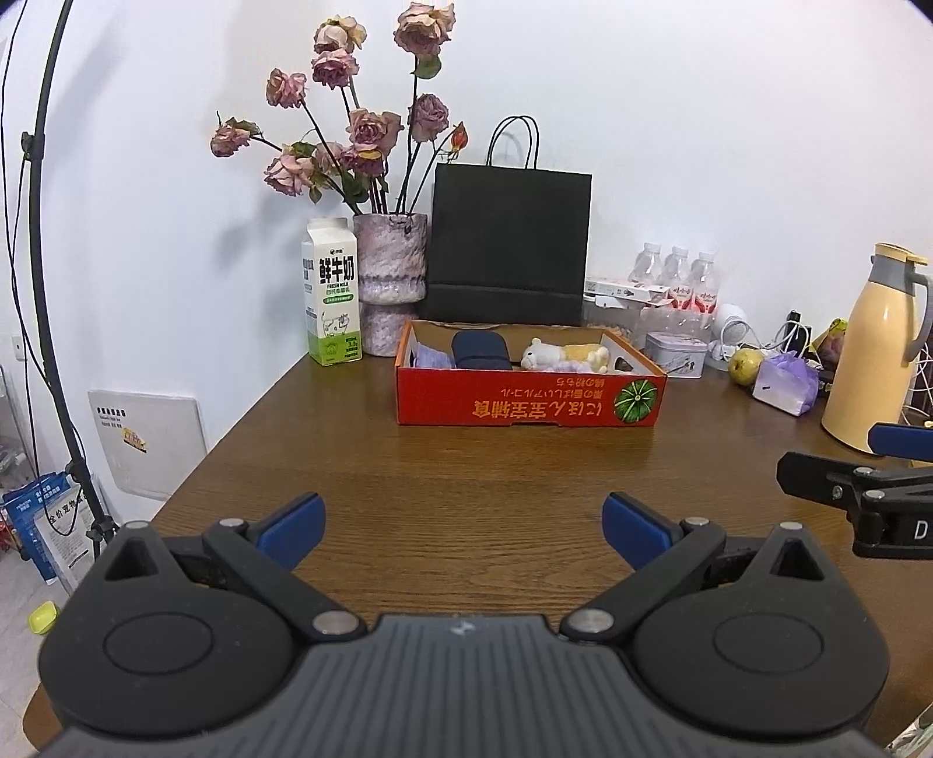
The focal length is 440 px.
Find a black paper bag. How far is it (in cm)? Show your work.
Location: (507, 251)
Endpoints: (431, 241), (586, 252)
Apparent size = √((586 - 431)² + (252 - 241)²) = 155 px
Actual size ≈ 24.8 cm
Distance = focal length · actual size / apparent size = 440 · 24.8 / 155 = 70.4 cm
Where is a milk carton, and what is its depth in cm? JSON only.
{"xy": [328, 251], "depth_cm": 61.6}
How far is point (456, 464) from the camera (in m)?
0.429
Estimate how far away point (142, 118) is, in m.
0.638
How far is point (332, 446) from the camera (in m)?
0.449
